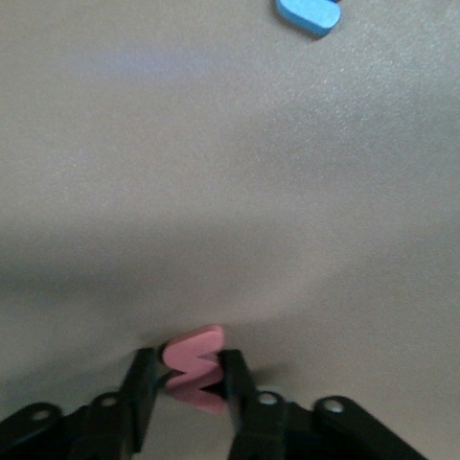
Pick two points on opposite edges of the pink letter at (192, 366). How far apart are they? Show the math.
Physical size ≈ 2.9 cm
Endpoints: (192, 332), (192, 404)
Size in pixels = 404 - 332 = 72 px
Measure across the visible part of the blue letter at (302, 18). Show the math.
Physical size ≈ 1.9 cm
Endpoints: (283, 18), (339, 18)
Size in pixels = 339 - 283 = 56 px
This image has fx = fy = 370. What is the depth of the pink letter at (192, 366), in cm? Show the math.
Distance from the camera = focal length × physical size / size in pixels = 370 × 2.9 / 72 = 14.9 cm
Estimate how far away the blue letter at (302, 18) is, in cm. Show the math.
Distance from the camera = focal length × physical size / size in pixels = 370 × 1.9 / 56 = 12.6 cm
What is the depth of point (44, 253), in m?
0.15
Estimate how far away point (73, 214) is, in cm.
14.9
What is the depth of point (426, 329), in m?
0.15
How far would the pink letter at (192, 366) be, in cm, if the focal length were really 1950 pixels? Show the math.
Distance from the camera = focal length × physical size / size in pixels = 1950 × 2.9 / 72 = 78.5 cm
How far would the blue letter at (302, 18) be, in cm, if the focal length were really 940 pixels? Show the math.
Distance from the camera = focal length × physical size / size in pixels = 940 × 1.9 / 56 = 31.9 cm
